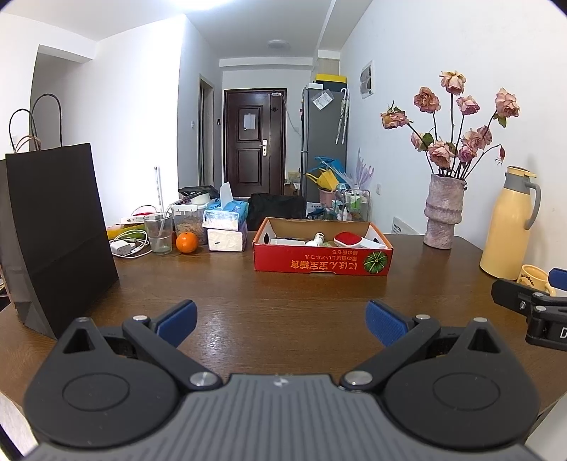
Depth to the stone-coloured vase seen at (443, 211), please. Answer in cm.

73.0 cm

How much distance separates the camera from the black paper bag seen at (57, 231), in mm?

352 mm

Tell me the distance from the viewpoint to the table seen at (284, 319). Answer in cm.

45.2 cm

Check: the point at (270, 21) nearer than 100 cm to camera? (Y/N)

N

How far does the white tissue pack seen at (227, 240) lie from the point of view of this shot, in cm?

72.0 cm

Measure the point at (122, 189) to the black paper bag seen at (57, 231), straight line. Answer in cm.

294.1 cm

